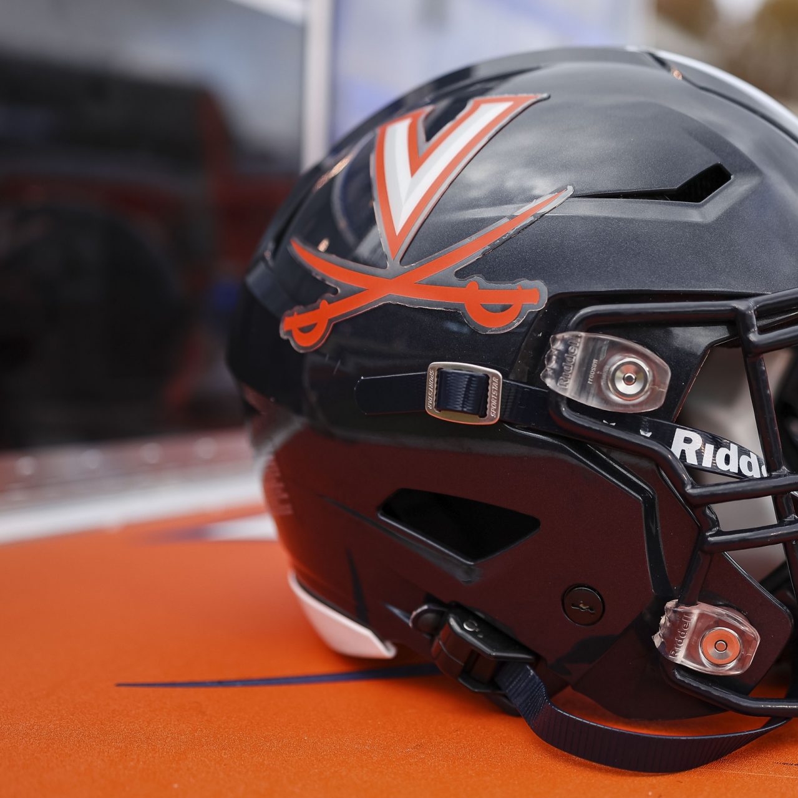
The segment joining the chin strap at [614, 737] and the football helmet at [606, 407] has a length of 12.5 cm.
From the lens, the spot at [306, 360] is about 58.3 cm away.
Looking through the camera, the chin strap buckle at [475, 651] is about 56.3 cm away.
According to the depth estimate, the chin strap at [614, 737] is 53.1 cm from the camera.
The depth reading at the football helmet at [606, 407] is 53.2 cm.
